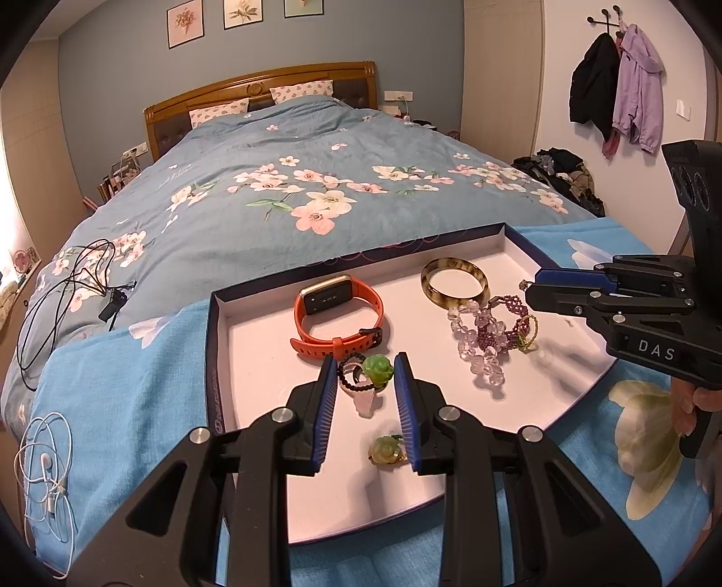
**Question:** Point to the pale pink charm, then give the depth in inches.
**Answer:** (368, 402), 6 inches

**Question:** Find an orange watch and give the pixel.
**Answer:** (339, 323)

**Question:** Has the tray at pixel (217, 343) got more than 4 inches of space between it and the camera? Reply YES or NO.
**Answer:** YES

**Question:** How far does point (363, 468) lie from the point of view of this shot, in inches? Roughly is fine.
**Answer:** 5 inches

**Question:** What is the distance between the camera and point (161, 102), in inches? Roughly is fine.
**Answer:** 50 inches

